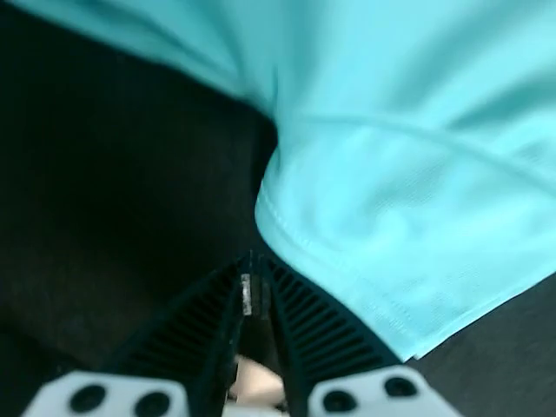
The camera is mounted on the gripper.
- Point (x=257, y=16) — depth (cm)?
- ~13.7cm
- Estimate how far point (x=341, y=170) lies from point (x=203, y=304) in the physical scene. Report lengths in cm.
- ~8.4cm
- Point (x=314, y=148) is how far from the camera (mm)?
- ~158mm
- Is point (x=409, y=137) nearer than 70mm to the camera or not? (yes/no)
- no
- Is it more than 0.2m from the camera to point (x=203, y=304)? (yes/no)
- no
